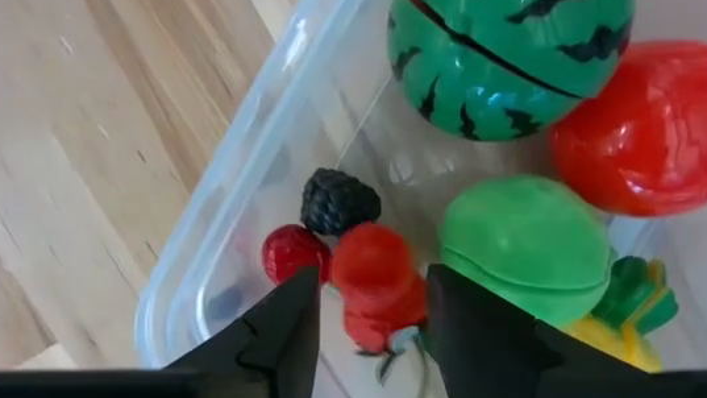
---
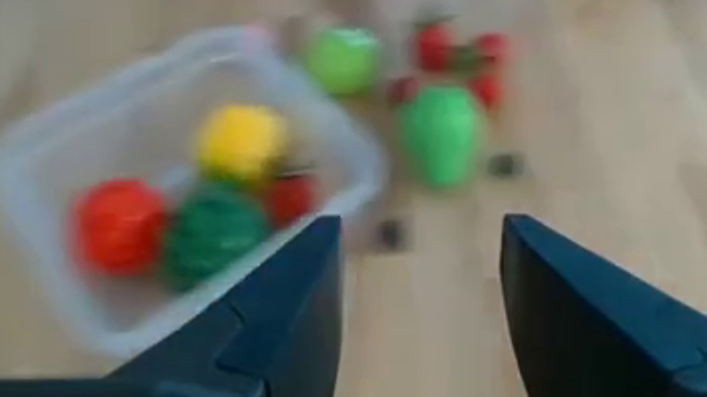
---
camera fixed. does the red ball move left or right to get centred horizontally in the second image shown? right
